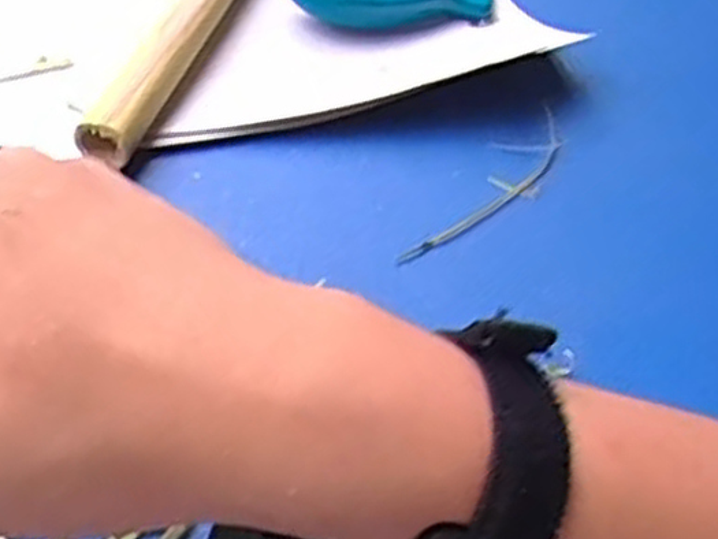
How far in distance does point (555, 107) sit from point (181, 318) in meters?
0.324

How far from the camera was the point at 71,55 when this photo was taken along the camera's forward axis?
46.4 cm

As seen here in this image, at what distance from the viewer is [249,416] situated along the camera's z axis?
0.212m

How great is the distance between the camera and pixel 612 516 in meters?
0.239

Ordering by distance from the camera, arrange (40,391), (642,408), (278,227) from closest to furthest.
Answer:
(40,391)
(642,408)
(278,227)

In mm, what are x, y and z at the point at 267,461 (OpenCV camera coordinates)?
(-19, 39, 211)

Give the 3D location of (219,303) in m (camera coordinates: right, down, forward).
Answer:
(-0.031, 0.007, 0.226)

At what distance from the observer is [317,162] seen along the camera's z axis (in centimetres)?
43.7

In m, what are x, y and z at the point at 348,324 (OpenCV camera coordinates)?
(-0.003, 0.013, 0.239)

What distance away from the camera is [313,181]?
432 mm

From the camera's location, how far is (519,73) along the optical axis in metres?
0.488

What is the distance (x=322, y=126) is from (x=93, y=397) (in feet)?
0.860

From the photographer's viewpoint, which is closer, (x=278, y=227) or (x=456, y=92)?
(x=278, y=227)

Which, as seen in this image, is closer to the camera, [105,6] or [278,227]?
[278,227]

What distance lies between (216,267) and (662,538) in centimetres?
11.8

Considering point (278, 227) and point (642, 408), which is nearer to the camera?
point (642, 408)

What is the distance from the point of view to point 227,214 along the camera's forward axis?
0.419 meters

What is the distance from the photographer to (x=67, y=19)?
479 mm

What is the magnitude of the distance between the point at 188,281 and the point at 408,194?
0.217 meters

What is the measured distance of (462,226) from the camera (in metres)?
0.433

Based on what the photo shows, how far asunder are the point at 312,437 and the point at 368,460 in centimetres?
1.3

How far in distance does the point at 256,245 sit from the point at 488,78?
0.146 metres

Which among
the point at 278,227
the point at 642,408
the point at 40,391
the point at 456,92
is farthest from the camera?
the point at 456,92
